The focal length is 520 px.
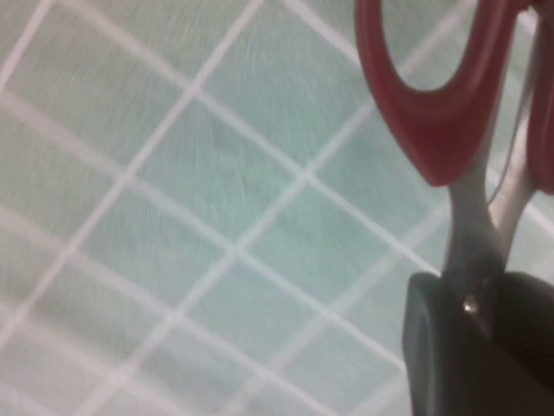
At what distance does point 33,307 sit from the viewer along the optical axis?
0.221 m

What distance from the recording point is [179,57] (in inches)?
6.92

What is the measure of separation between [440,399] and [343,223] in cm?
13.8

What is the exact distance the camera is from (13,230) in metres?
0.204

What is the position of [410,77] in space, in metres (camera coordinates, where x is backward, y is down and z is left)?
(-0.183, -0.048, -0.049)

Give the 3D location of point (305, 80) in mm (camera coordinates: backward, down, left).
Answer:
(-180, -46, -12)

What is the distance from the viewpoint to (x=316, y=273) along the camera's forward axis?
0.216m

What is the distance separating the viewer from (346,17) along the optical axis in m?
0.172

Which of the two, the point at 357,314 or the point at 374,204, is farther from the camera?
the point at 357,314

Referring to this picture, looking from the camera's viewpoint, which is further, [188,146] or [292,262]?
[292,262]

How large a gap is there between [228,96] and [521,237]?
0.421 feet

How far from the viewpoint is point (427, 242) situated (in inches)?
8.37

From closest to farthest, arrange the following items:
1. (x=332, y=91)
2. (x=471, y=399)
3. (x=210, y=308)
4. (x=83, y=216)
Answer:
(x=471, y=399) < (x=332, y=91) < (x=83, y=216) < (x=210, y=308)

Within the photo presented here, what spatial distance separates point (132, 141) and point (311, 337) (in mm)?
114

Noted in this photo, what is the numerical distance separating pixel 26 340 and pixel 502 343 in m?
0.198

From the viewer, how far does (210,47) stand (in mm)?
174

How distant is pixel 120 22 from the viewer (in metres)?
0.170

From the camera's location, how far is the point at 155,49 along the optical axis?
0.572ft

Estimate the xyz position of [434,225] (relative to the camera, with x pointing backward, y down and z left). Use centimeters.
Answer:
(-20.9, 0.5, -6.6)

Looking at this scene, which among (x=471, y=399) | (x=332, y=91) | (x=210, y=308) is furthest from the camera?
(x=210, y=308)

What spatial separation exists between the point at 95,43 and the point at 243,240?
0.089m

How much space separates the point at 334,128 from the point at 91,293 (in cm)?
12.1
